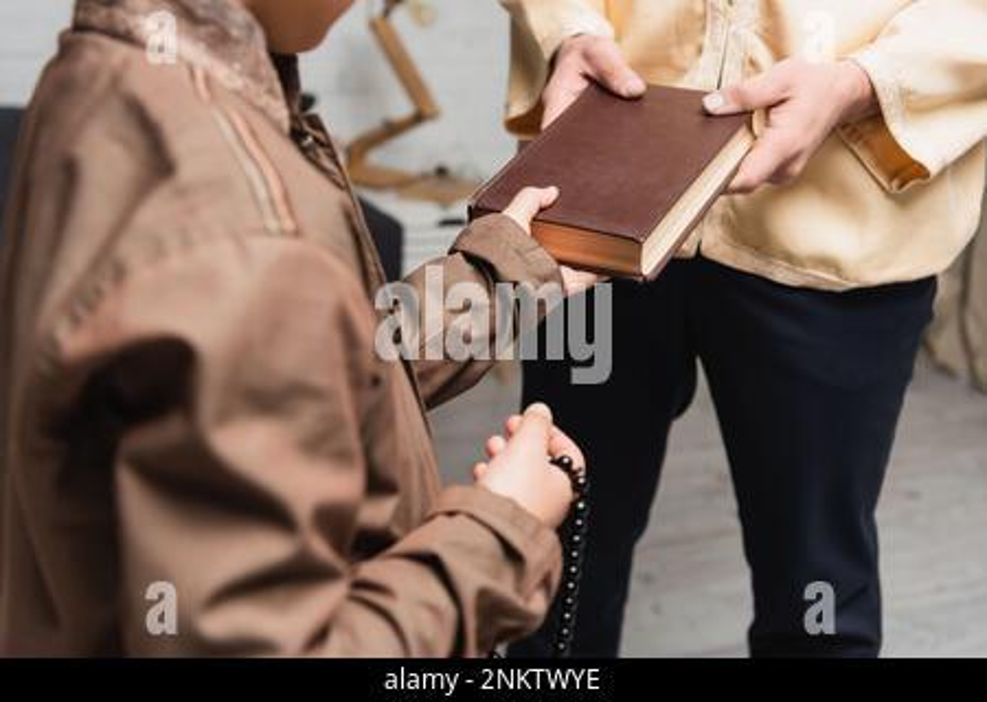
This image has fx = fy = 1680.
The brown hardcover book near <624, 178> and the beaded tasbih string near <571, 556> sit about thirty-three centimetres from each other.
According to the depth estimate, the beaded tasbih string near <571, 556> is one hundred forty-five centimetres from the camera.
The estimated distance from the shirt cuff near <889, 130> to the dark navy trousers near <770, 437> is thirty-three centimetres.
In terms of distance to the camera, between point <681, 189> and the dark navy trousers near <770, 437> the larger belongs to the dark navy trousers near <770, 437>.
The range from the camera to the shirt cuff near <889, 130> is one hundred fifty-four centimetres.
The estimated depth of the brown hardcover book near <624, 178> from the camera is one hundred forty-six centimetres.
